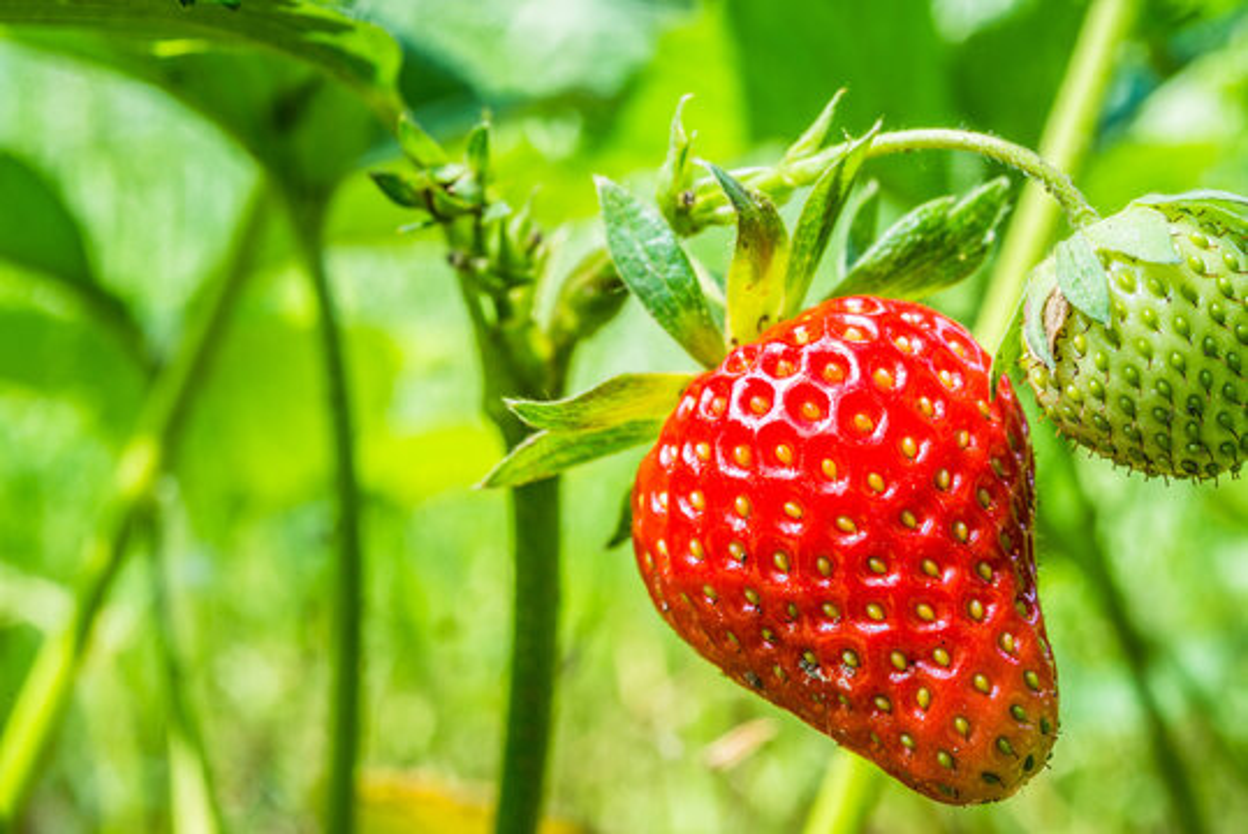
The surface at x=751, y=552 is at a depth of eighteen centimetres.
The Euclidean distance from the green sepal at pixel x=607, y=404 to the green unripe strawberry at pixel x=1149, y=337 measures four centimetres.
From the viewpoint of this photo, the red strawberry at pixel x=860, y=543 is seventeen centimetres away.
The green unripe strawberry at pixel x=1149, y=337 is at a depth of seventeen centimetres.
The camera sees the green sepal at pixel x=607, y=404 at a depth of eighteen centimetres.
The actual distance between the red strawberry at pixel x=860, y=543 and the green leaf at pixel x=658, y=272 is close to three centimetres.
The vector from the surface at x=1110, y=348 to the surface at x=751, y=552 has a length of three centimetres.
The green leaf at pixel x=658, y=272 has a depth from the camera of eighteen centimetres.
